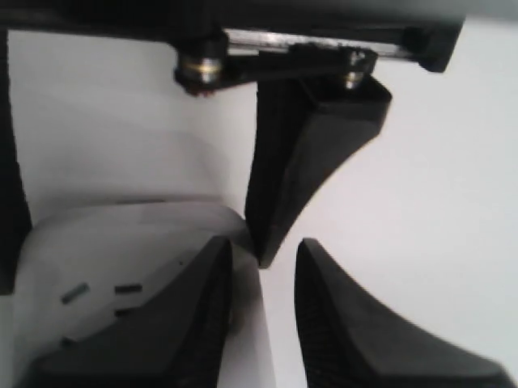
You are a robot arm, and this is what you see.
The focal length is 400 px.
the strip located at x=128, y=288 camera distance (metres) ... 0.103
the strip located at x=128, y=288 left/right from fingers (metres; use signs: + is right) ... -0.035
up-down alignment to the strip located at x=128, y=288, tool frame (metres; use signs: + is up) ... 0.011
